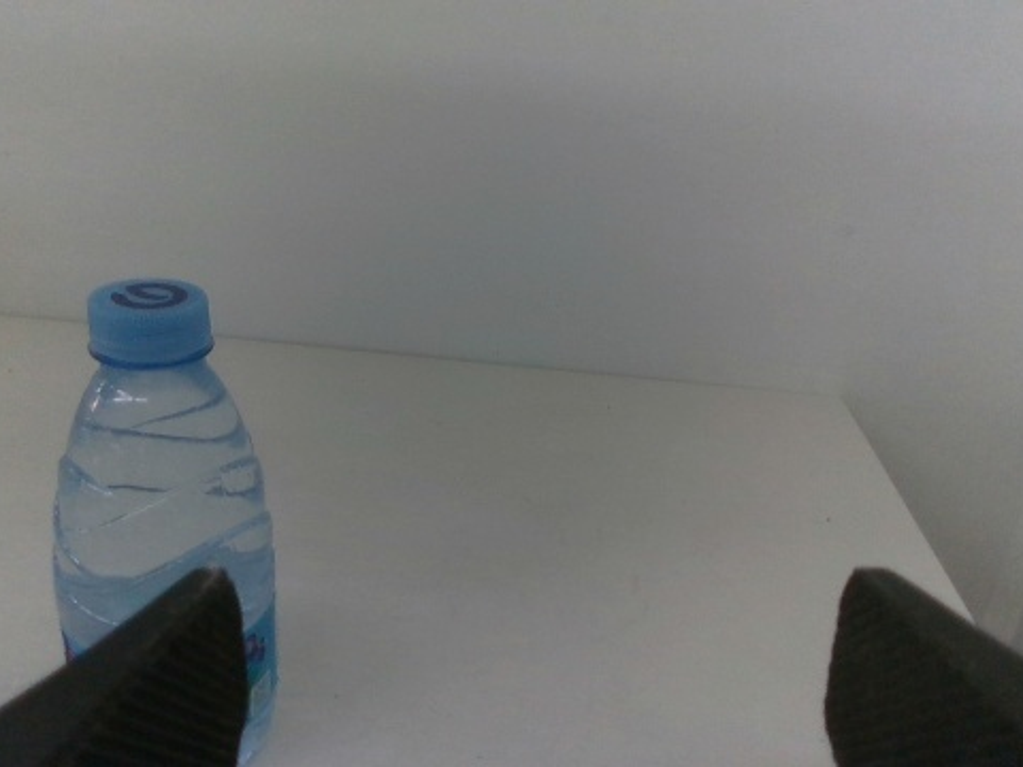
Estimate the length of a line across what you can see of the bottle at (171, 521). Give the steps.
True span ≈ 6.4 cm
Opposite edges: (55, 524), (270, 519)
Span in pixels = √((270 − 55)² + (524 − 519)²) = 215 px
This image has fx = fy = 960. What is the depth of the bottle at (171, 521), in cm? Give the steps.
Distance from the camera = focal length × true span ÷ span in pixels = 960 × 6.4 ÷ 215 = 28.6 cm
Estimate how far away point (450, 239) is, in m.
0.625
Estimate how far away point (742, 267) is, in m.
0.623
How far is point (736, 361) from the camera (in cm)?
65.2
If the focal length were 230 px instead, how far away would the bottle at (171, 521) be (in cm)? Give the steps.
Distance from the camera = focal length × true span ÷ span in pixels = 230 × 6.4 ÷ 215 = 6.8 cm
